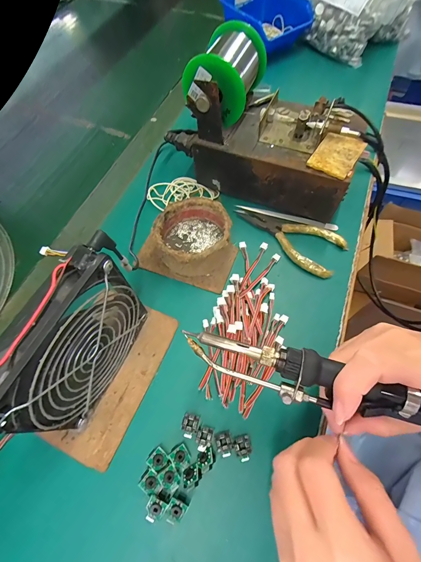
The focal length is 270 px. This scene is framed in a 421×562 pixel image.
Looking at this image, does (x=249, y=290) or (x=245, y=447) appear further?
(x=249, y=290)

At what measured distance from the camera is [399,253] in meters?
0.848

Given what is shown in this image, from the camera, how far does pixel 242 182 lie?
33.2 cm

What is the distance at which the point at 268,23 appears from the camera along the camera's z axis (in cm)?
52.8

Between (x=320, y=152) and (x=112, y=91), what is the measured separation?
668 millimetres

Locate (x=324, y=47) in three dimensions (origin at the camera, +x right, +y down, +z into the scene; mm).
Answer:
(208, -426, 501)

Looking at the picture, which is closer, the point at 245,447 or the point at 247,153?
the point at 245,447

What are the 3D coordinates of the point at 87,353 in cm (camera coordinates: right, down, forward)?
(-9.2, 5.4, 20.5)

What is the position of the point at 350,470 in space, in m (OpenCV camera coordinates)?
(0.087, 0.118, 0.171)

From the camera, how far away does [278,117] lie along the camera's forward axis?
30.5cm

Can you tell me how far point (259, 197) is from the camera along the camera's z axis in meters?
0.340

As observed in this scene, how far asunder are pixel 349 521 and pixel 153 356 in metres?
0.190

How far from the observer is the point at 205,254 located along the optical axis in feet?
0.912

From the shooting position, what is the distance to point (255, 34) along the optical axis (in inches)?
11.30

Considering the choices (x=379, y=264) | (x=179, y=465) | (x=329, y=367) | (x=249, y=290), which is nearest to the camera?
(x=329, y=367)

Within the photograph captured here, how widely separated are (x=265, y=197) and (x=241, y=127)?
84 millimetres

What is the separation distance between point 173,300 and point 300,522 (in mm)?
208

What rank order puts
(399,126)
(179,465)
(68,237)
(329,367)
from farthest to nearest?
(399,126), (68,237), (179,465), (329,367)

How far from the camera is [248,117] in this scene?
0.319m

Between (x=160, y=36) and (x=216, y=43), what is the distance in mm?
451

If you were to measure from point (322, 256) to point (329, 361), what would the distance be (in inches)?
7.00

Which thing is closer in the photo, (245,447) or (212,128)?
(245,447)

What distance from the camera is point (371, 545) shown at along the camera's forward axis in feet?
0.445
